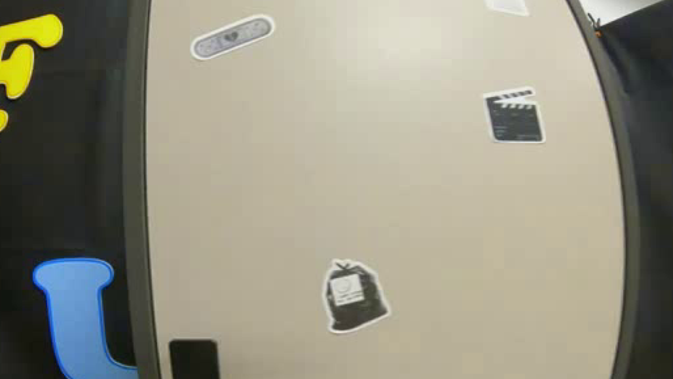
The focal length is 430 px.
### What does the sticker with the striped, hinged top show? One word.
Clapperboard

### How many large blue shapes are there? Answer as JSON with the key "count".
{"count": 1}

### The point at column 94, row 101 vs the point at column 88, row 358: how much deeper into the scene is the first?
About 10.1cm

### I'd like the distance from the camera to the point at column 348, row 335.
About 25.8cm

### Could you check if the spot at pixel column 385, row 198 is closer to the camera than 10cm? Yes or no?
No

### What's the camera depth reading for the point at column 224, row 239?
About 25.8cm

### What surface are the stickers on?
They are on a plain beige panel with a dark frame.

